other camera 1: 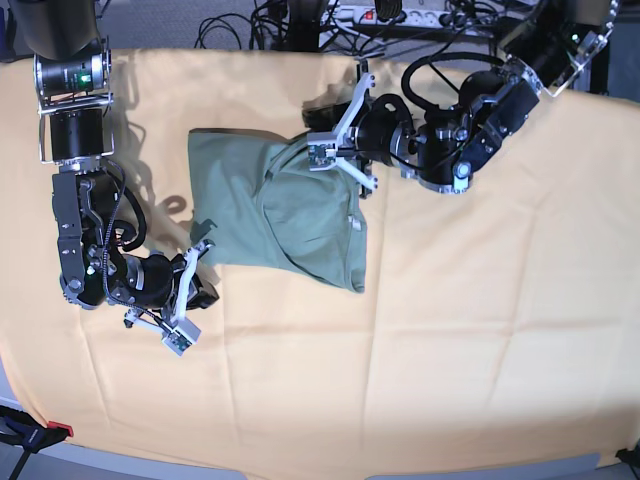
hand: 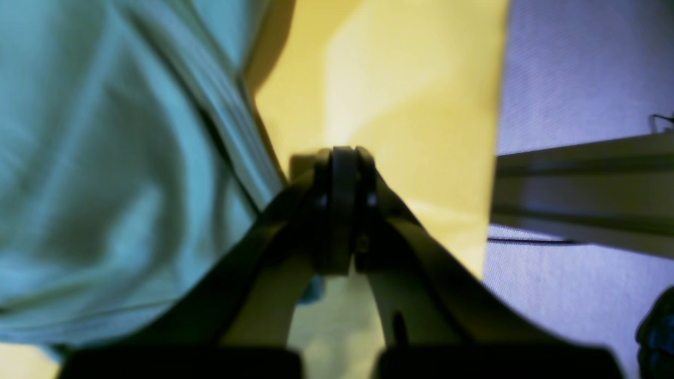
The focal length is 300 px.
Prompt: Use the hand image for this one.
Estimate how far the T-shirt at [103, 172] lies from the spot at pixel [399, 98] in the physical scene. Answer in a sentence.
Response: The spot at pixel [399, 98] and the T-shirt at [103, 172] sit about 12.0 centimeters from each other.

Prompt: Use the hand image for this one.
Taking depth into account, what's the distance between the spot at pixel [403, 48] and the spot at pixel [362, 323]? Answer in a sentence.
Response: distance from the spot at pixel [403, 48] to the spot at pixel [362, 323] is roughly 11.9 centimeters

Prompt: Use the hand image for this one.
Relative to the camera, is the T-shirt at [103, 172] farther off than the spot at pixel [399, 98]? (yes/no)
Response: No.

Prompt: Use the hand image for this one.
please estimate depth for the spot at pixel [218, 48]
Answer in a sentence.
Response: By my estimate, the spot at pixel [218, 48] is 11.4 centimeters from the camera.

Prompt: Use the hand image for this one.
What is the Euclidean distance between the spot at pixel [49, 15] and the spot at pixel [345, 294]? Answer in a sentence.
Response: The distance of the spot at pixel [49, 15] from the spot at pixel [345, 294] is about 14.8 centimeters.

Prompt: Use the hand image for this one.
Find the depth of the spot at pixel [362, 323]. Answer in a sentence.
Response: Relative to the camera, the spot at pixel [362, 323] sits at a depth of 11.8 centimeters.

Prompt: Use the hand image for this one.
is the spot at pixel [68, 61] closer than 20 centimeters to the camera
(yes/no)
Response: Yes.

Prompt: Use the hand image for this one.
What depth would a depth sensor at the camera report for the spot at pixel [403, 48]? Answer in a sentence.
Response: Relative to the camera, the spot at pixel [403, 48] sits at a depth of 13.3 centimeters.

